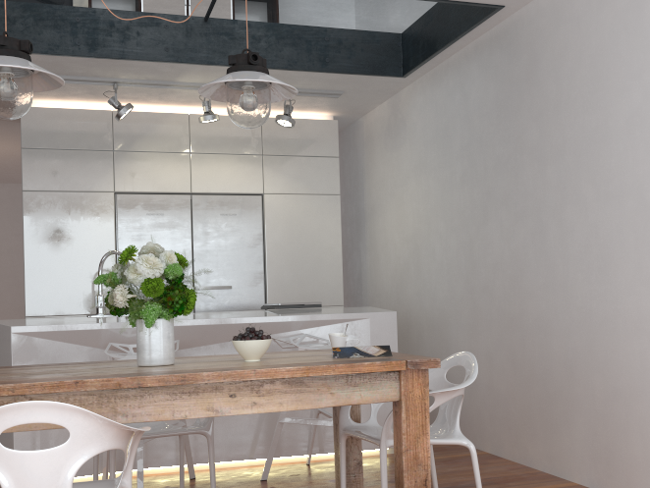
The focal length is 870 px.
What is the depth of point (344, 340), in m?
3.569
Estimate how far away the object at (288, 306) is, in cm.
573.8
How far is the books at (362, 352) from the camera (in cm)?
332.4
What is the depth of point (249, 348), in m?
3.143
